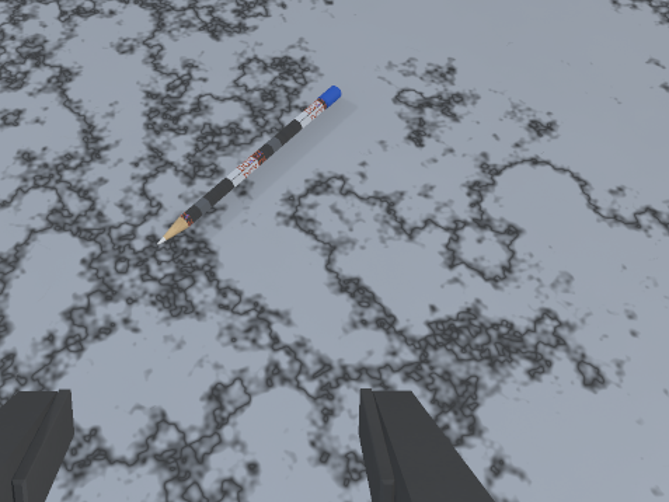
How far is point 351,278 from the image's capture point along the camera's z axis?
0.352 metres

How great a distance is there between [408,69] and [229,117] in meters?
0.103

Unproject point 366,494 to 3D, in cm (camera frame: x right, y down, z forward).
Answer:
(1.1, 8.9, 29.8)

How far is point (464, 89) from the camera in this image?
1.402ft

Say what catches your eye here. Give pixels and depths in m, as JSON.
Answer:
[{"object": "pencil", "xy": [253, 163], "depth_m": 0.376}]

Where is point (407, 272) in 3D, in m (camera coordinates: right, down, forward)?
(0.032, 0.009, 0.356)

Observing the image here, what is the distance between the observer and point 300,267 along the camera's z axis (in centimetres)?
35.3

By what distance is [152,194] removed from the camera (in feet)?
1.211

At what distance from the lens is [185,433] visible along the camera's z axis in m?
0.304

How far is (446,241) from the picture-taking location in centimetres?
36.8

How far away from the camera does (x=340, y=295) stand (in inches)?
13.62

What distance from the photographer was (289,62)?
1.408ft
